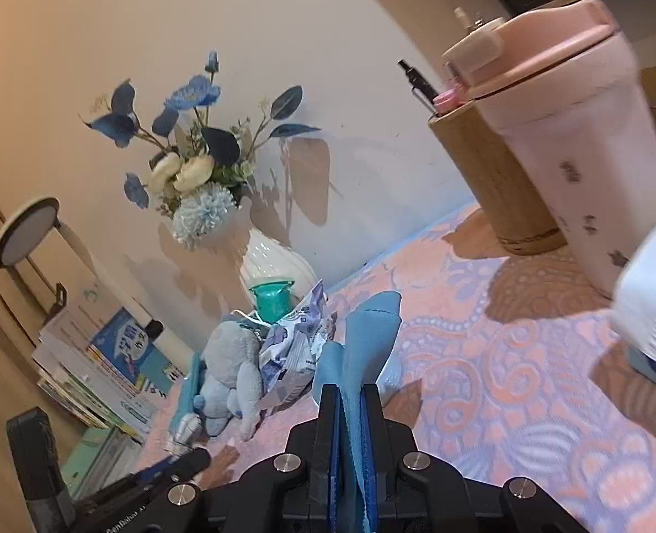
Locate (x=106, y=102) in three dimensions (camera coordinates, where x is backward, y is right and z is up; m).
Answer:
(-0.334, -0.286, 0.221)

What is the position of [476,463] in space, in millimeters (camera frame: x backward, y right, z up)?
(-123, 67, -87)

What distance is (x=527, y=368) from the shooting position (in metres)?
0.145

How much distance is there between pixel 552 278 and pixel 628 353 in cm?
8.7

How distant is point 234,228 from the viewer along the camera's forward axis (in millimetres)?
401

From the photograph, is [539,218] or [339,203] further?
[339,203]

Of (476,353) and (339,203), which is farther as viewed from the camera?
(339,203)

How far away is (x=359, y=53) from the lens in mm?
354

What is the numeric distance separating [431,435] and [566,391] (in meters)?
0.074

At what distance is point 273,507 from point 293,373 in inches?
8.12

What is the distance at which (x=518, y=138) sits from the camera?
0.408 feet

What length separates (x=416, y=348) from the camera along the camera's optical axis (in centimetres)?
22.7

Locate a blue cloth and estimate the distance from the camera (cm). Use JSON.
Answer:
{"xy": [366, 341], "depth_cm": 13.9}

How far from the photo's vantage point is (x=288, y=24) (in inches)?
13.71

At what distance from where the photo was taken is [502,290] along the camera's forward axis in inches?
8.25

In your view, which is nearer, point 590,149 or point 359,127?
point 590,149

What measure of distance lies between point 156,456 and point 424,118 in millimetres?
564

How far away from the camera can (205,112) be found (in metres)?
0.402

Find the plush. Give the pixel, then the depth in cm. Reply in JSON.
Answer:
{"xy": [229, 379], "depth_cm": 32.3}
